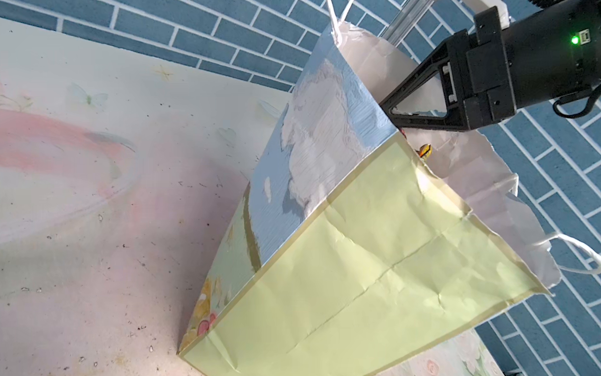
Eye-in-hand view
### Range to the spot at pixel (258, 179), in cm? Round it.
~25 centimetres

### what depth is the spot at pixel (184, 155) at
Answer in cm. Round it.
~44 centimetres

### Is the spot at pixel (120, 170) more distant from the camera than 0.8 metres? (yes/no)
no

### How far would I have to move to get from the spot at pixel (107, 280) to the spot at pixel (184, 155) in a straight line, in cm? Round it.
~19 centimetres

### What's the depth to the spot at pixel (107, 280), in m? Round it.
~0.29 metres

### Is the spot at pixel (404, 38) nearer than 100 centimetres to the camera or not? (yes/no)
yes

